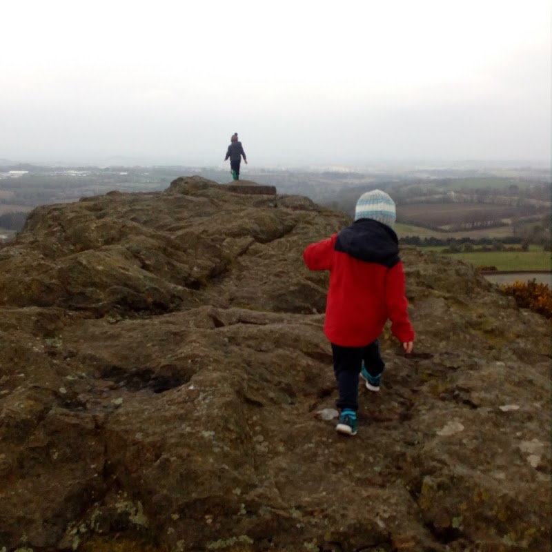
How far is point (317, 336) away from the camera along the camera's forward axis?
23.4 feet

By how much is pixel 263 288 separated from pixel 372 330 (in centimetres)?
415

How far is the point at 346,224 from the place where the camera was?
13.7 m

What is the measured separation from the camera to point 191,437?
442 centimetres

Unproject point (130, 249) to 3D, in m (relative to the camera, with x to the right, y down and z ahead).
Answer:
(-2.68, -0.49, 8.95)

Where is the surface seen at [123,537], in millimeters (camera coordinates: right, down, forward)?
(-1219, 2099, 3900)

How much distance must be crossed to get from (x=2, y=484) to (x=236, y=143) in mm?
19309

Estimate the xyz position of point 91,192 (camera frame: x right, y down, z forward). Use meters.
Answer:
(-18.66, -8.47, 49.19)

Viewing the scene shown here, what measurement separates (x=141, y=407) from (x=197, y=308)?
2963mm

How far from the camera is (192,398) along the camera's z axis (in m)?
4.93

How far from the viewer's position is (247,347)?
6.50m

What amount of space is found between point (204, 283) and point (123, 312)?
7.61 feet

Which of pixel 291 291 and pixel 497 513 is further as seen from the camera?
pixel 291 291

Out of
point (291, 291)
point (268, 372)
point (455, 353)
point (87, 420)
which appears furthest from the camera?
point (291, 291)

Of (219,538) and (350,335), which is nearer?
(219,538)

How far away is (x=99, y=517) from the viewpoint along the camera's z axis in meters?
4.00

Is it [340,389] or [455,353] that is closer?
[340,389]

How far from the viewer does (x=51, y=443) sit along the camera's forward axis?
447 cm

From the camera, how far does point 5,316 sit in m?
5.98

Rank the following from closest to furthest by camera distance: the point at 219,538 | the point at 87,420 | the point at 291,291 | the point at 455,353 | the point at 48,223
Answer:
the point at 219,538, the point at 87,420, the point at 455,353, the point at 291,291, the point at 48,223

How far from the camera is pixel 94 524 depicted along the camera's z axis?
396cm

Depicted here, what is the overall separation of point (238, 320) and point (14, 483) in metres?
4.07

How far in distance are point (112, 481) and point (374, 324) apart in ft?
10.1
